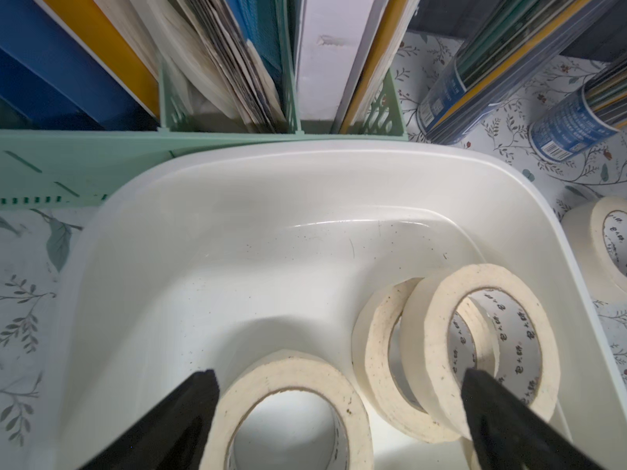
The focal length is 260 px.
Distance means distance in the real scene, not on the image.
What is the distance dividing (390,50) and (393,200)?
4.44 inches

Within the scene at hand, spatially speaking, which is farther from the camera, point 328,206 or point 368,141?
point 328,206

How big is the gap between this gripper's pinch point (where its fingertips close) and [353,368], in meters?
0.142

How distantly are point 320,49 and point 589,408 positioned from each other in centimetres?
30.3

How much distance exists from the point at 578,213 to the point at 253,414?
1.326ft

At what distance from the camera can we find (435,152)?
7.39 inches

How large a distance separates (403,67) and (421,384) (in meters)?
0.337

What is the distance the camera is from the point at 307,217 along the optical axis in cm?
24.5

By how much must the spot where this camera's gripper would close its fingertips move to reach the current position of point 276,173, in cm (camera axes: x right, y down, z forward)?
(-3.2, -8.8, 8.0)

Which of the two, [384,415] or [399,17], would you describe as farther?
[384,415]

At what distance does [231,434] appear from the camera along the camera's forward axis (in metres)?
0.171

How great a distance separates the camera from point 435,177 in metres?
0.211

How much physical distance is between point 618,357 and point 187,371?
1.463 ft

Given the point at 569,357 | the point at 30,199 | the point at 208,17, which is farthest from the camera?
the point at 30,199

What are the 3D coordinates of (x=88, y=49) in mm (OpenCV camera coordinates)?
(-127, -99, 162)

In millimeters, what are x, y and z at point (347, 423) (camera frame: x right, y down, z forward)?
(24, 122, 181)

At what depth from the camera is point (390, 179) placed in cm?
21.2

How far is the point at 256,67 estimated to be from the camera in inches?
6.69

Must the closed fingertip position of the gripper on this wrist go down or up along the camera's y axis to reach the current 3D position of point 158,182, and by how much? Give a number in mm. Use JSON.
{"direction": "up", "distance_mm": 77}

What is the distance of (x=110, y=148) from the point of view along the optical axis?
0.165 metres

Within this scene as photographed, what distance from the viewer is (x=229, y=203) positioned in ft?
0.644

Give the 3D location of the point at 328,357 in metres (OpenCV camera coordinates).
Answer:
(0.014, 0.098, 0.225)

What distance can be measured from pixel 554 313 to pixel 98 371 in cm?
30.5

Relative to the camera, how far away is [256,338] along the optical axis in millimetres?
221

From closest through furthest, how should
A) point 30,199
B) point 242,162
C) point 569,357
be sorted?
point 242,162 → point 569,357 → point 30,199

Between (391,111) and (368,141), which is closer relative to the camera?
(368,141)

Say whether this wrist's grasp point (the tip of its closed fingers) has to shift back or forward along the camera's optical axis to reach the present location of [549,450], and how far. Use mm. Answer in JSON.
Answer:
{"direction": "back", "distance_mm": 40}
